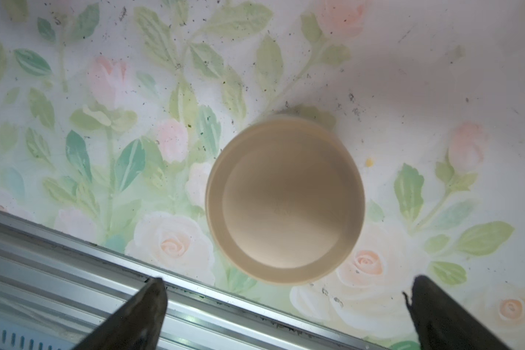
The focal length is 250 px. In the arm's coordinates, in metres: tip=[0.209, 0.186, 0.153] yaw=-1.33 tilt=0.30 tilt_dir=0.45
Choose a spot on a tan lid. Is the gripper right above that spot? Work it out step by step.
Tan lid: pixel (286, 202)
Spot straight below the gripper: (294, 235)
Gap right in the picture ≈ -0.004 m
Gap up in the picture ≈ 0.016 m
Picture right, in the arm's axes = (cos(yaw), sin(yaw)) = (cos(-1.33), sin(-1.33)) = (0.238, -0.971)
Picture up, in the arm's axes = (-sin(yaw), cos(yaw)) = (0.971, 0.238)
Move = gap right × picture right + gap up × picture up = -0.004 × (0.238, -0.971) + 0.016 × (0.971, 0.238) = (0.015, 0.008) m
New position = tip + move = (0.209, 0.186) + (0.015, 0.008) = (0.224, 0.194) m
Distance to move = √(0.015² + 0.008²) = 0.017 m
Lined up (within 0.02 m)? 0.017 < 0.02, so yes
